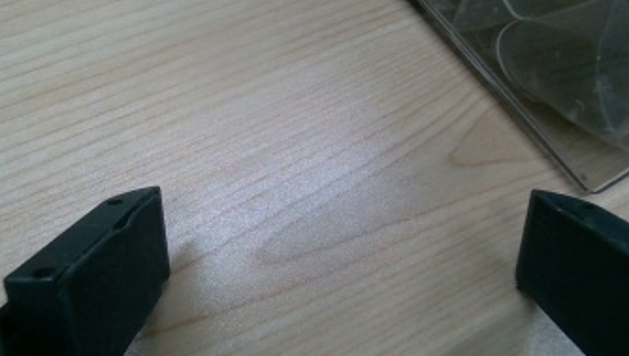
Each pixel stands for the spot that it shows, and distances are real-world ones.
Please give distance of point column 564, row 149 from point column 266, row 221. Tell me briefly.
Roughly 0.112 m.
distance from camera to point column 249, row 110? Tell me briefly.
0.154 m.
How much distance lies between point column 445, row 262 and point column 249, row 110, point to point? Tell me briefly.
Close to 0.088 m.
From the camera, how far is point column 592, row 181? Tell me briefly.
Around 0.147 m.
What distance separates point column 590, row 138 from the camera? Tell me briefly.
About 0.153 m from the camera.
Quick one: depth of point column 266, row 221? Tell me briefly.
It's 0.136 m away.
